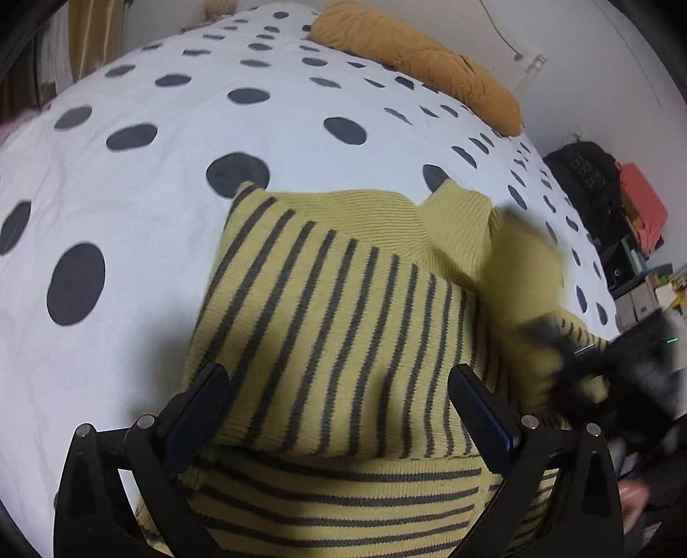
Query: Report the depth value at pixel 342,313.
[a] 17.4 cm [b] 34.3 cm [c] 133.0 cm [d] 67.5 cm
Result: a
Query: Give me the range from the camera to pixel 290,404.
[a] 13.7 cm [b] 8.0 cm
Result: a
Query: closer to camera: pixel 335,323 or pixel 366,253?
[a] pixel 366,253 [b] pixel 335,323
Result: b
